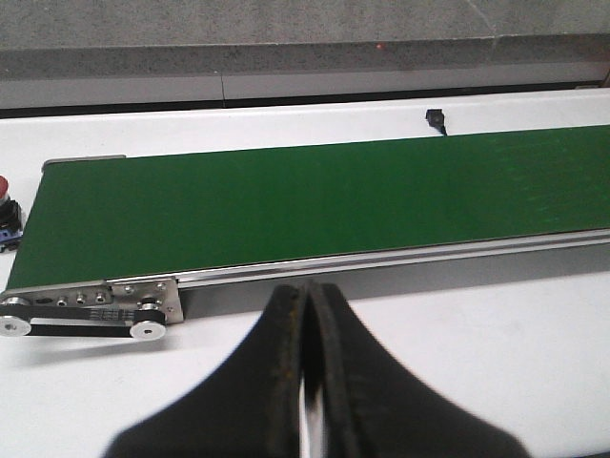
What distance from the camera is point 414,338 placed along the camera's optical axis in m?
0.42

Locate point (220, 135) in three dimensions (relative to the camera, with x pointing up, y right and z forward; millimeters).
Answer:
(96, -112, 614)

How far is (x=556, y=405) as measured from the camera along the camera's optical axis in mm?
384

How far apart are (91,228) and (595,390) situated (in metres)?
0.45

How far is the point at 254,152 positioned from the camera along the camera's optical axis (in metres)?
0.49

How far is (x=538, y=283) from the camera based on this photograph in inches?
18.42

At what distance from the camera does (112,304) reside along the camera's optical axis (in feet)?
1.25

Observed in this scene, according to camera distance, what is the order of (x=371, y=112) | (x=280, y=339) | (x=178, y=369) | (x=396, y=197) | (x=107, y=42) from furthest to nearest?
(x=371, y=112), (x=107, y=42), (x=396, y=197), (x=178, y=369), (x=280, y=339)

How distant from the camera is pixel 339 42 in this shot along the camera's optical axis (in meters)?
0.60

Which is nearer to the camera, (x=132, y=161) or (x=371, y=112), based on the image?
(x=132, y=161)

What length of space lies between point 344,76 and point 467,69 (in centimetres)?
17.9

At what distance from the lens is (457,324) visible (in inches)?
17.02

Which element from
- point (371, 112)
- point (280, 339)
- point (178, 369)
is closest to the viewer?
point (280, 339)

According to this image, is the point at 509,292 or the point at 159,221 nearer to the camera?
the point at 159,221

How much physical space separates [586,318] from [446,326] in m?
0.14

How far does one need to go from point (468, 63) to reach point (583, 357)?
40.7 centimetres

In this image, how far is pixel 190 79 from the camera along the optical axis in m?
0.62

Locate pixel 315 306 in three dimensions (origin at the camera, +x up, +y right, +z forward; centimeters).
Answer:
(-2.2, 0.2, 10.5)

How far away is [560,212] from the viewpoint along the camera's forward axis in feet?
1.44

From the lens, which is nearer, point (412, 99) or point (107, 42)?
point (107, 42)

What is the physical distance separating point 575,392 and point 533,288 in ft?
0.34

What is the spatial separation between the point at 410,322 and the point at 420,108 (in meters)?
0.35

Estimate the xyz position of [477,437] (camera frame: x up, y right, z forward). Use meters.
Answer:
(-0.029, 0.021, 0.059)
